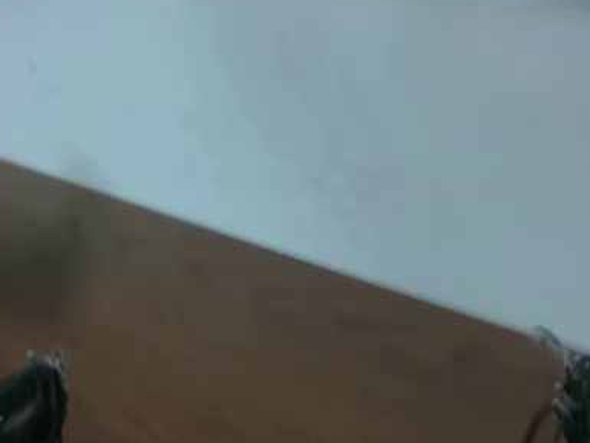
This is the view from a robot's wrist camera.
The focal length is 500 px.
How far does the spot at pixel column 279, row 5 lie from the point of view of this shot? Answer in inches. 23.0 inches.
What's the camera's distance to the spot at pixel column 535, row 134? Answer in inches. 20.7 inches.
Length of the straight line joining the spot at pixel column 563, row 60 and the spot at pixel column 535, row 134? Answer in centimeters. 7.6 centimeters.
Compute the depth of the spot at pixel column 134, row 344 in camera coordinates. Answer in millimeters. 473 millimeters.
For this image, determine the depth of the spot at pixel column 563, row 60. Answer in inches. 19.5 inches.
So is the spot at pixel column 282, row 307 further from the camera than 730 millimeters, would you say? No.
